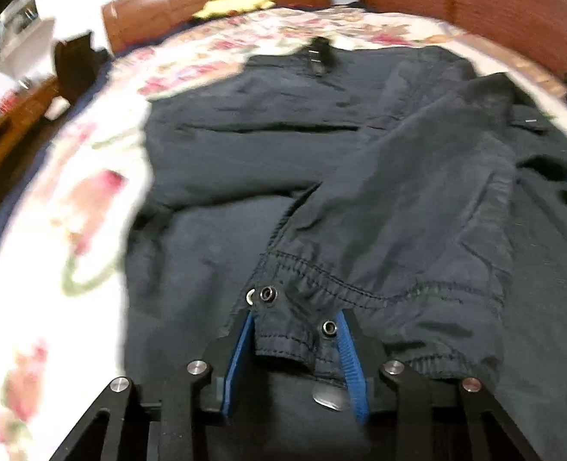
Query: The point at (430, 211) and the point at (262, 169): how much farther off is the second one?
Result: ~2.2 in
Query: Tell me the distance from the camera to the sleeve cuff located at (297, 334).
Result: ~4.2 in
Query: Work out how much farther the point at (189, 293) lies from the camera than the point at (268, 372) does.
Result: ~1.4 in
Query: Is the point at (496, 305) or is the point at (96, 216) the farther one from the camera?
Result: The point at (96, 216)
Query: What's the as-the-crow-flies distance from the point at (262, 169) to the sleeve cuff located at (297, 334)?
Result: ~5.1 in
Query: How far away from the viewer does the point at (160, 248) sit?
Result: ~6.9 in
